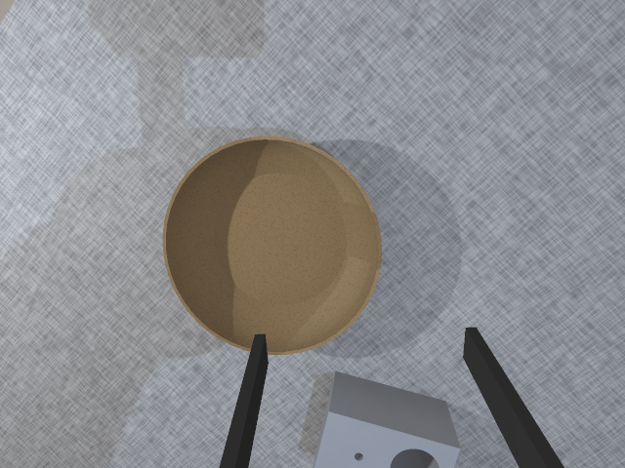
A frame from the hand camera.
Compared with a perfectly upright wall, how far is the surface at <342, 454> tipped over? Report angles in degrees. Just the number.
90
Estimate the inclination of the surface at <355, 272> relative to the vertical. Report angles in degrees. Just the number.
46
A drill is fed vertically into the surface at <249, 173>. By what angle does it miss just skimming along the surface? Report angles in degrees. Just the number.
54
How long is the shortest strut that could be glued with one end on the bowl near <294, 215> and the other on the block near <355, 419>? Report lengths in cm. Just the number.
3.8
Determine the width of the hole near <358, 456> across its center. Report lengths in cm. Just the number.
0.6
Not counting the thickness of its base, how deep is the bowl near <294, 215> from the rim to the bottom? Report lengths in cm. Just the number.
3.3
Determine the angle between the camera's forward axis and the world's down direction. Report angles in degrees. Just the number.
13
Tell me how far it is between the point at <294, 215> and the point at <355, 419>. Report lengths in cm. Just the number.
14.2
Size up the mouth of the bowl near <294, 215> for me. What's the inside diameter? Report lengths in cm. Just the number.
14.1
